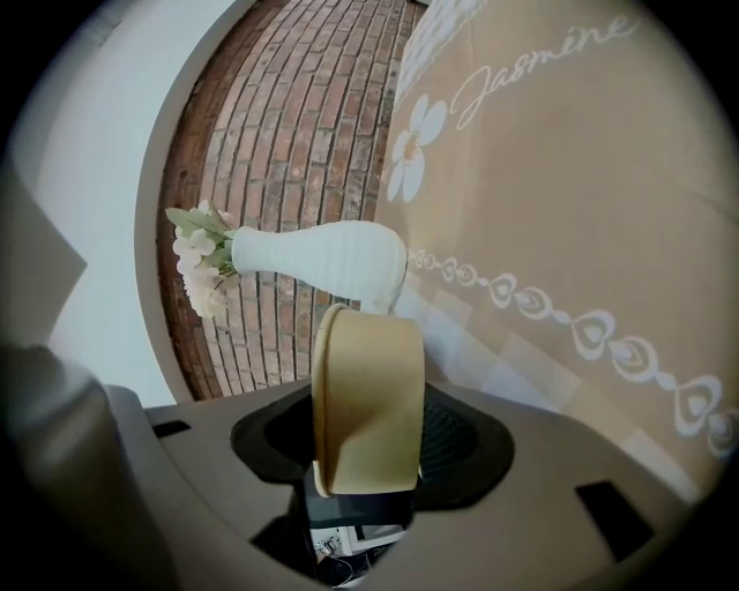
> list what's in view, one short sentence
A white vase with flowers, a tan tub or bowl, a printed tablecloth, a brick wall and parts of the gripper.
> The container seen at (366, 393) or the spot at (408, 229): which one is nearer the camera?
the container seen at (366, 393)
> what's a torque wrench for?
It tightens a bolt or nut to a set torque.
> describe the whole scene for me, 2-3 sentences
The view is turned sideways and shows a tabletop with a tan printed cloth, where a white vase of pale flowers stands in front of a red brick wall. A plain tan round tub or bowl is at the gripper in the foreground. A white wall or frame borders the brick, and the corners are dark from the fisheye lens.
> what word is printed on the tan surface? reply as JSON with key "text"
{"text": "Jasmine"}
